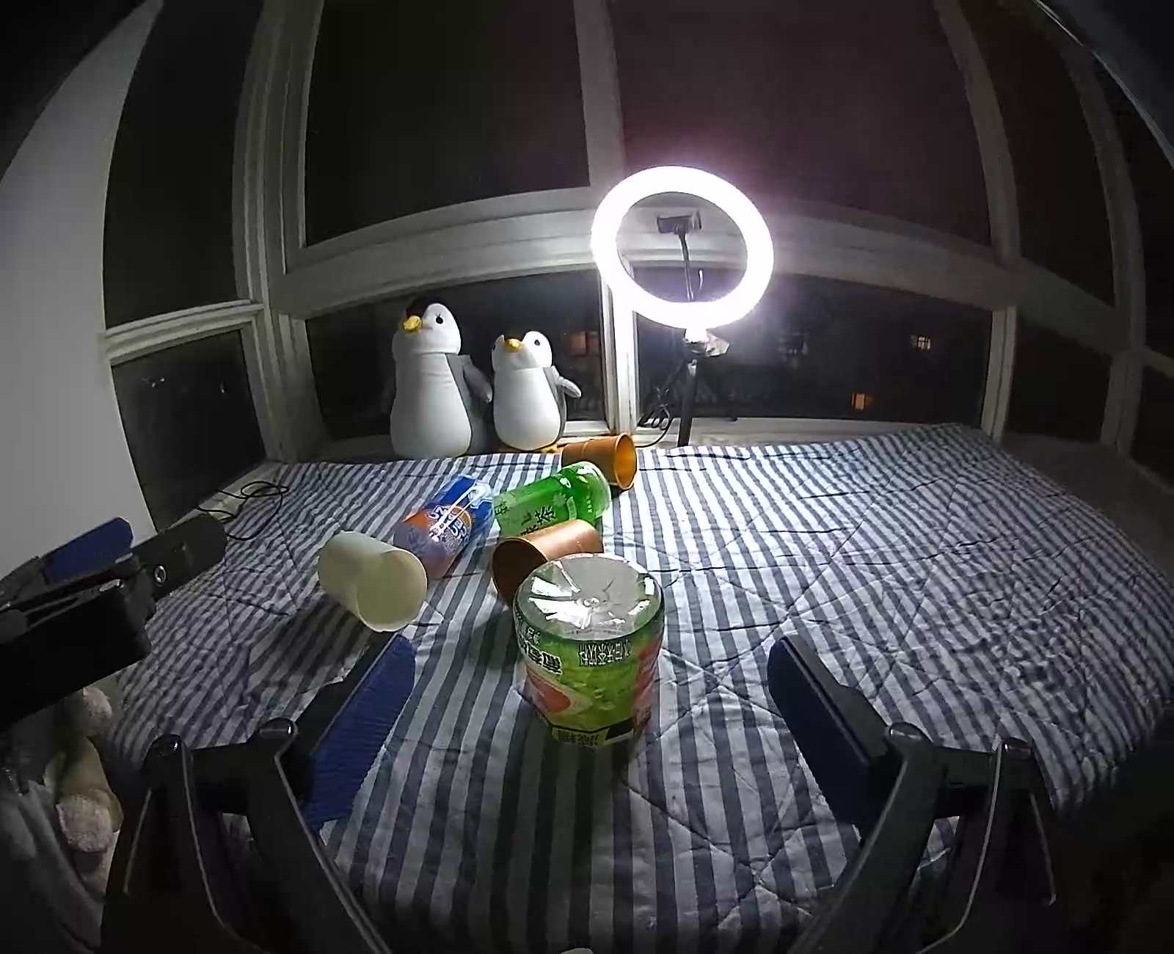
<question>If a second camera were placed far out along the first camera's view direction, facing back at it, which object would it see as closer, the brown cup near [519, 555] or the green printed cup near [588, 614]?</question>
<answer>The brown cup.</answer>
<question>If a fog effect that thickens with distance were added to this image, which of the brown cup near [519, 555] or the green printed cup near [588, 614] would look more washed out?</question>
<answer>The brown cup.</answer>
